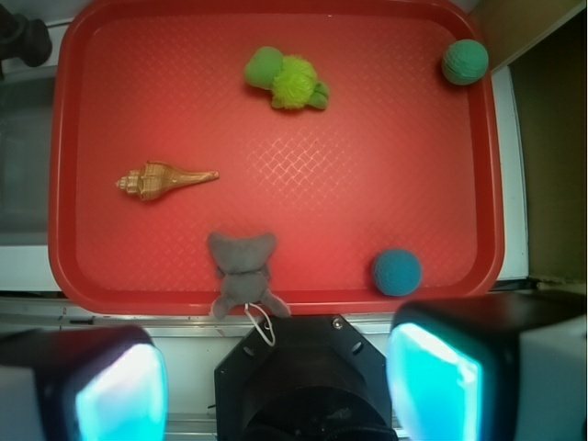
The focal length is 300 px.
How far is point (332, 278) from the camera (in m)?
0.26
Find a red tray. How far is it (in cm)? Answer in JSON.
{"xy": [404, 110], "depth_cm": 26.5}
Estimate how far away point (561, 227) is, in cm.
23.3
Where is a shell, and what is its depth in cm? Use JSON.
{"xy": [163, 179], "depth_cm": 24.9}
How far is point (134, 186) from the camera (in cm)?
24.6
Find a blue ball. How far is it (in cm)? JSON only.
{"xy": [398, 272], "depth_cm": 23.7}
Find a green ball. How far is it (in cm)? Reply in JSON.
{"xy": [464, 62], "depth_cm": 23.3}
